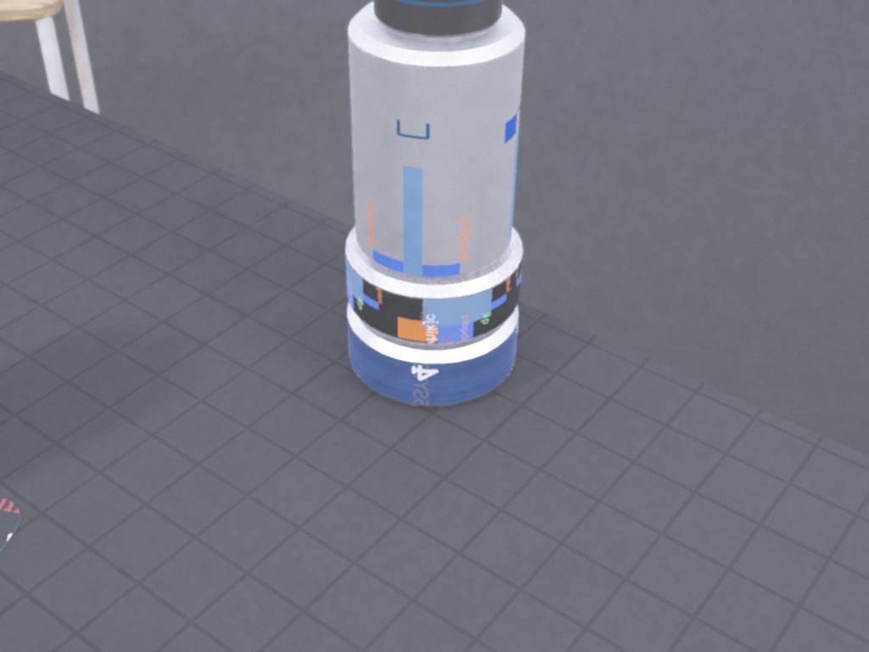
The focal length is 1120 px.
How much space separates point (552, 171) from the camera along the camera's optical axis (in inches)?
93.01

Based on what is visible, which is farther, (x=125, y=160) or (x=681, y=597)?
(x=125, y=160)

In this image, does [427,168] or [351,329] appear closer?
[427,168]

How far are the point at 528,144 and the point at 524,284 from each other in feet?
1.742

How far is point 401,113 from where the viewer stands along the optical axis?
0.455 metres

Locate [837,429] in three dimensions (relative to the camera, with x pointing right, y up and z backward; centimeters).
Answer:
(62.7, -16.2, -174.0)

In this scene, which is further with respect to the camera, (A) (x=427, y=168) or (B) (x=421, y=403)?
(B) (x=421, y=403)

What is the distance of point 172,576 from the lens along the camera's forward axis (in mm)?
460

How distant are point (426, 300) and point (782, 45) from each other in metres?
2.655

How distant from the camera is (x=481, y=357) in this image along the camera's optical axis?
0.529 metres

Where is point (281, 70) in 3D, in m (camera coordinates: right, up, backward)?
(-0.376, 0.628, -2.740)

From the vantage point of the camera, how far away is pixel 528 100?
103.37 inches

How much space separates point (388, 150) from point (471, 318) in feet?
0.301

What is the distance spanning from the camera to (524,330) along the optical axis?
0.593 m

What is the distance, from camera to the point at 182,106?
2.579 metres

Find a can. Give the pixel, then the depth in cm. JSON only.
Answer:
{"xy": [434, 147], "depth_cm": 46.1}

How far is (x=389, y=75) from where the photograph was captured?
0.447 meters

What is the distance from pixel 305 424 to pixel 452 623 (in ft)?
0.440
